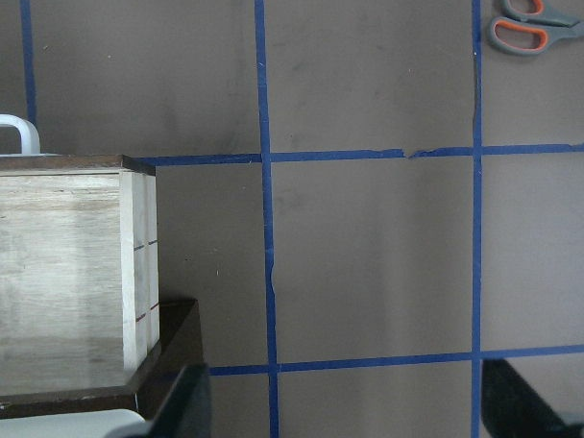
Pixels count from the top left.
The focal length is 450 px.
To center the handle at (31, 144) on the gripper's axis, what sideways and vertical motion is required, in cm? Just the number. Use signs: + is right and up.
-21.8, 8.7
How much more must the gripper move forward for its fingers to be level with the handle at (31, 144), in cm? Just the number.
17.4
